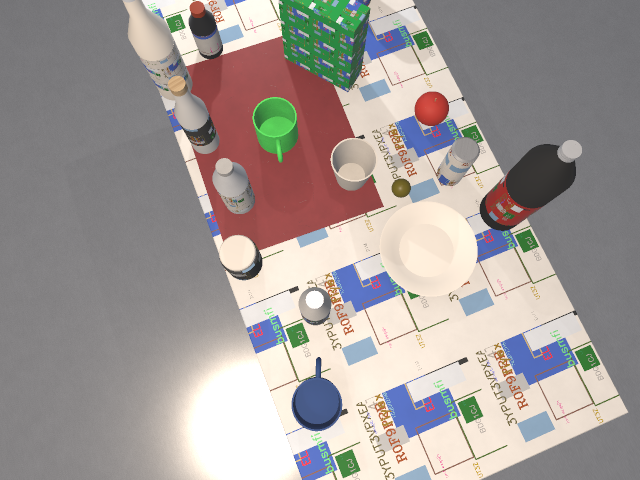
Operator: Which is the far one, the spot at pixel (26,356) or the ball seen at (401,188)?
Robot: The spot at pixel (26,356).
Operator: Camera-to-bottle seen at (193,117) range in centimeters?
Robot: 95.2 cm.
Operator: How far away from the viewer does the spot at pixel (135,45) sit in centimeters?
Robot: 94.6 cm.
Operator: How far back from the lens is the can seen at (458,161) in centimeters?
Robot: 95.8 cm.
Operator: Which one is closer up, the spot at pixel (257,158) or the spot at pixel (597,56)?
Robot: The spot at pixel (257,158).
